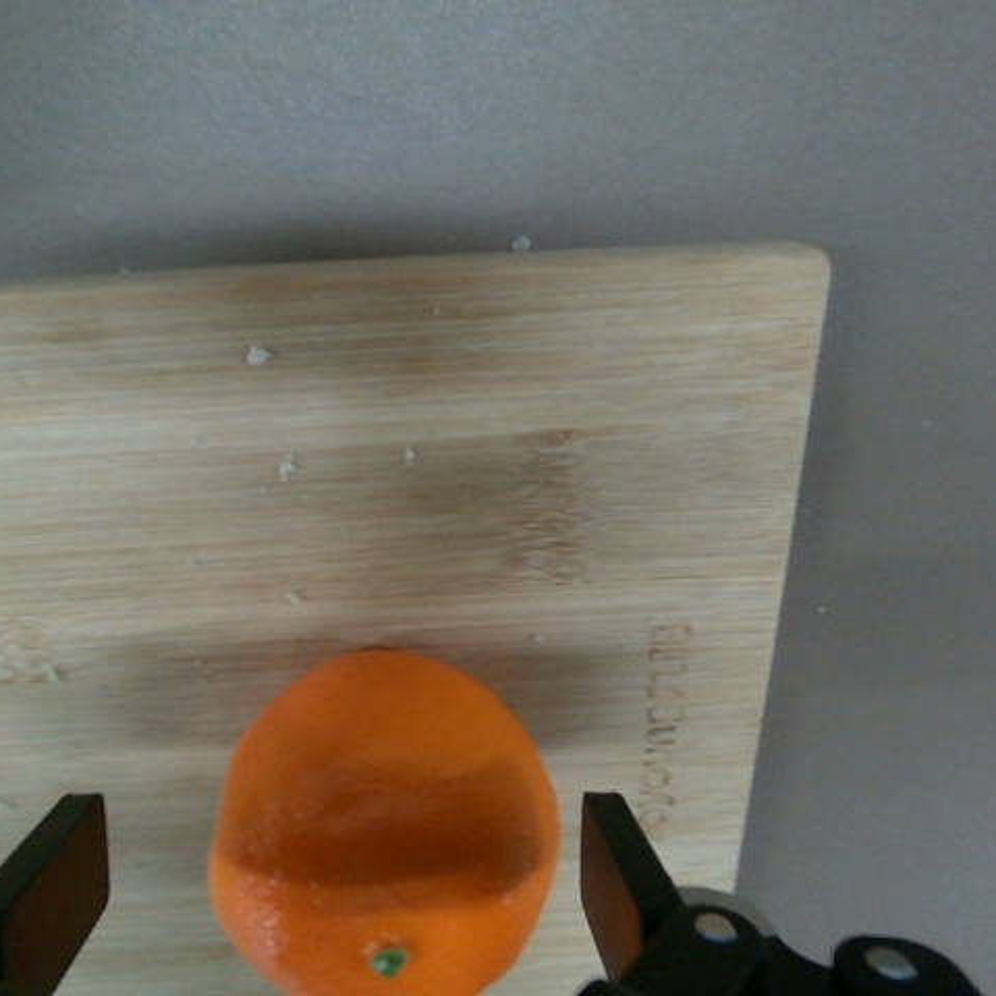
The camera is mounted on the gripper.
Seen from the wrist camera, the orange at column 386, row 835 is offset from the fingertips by 9 mm right.
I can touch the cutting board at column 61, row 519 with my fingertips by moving 63 mm left, 58 mm up and 16 mm forward.
